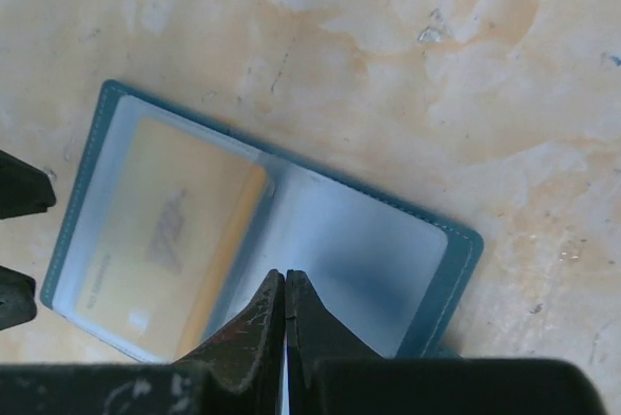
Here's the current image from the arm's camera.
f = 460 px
Which side of the image, left or right, is nearer to the tan card near column 160, row 234?
Answer:
left
If the tan card near column 160, row 234 were nudged toward the picture's centre line, which way would it travel, right or left?
Answer:
right
